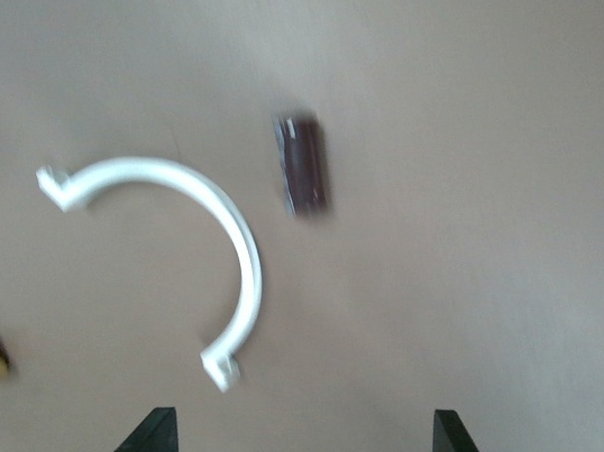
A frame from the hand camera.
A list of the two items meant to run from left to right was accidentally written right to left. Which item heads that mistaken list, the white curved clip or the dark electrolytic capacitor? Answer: The dark electrolytic capacitor
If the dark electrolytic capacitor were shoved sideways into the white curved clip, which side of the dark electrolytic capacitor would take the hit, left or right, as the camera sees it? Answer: Left
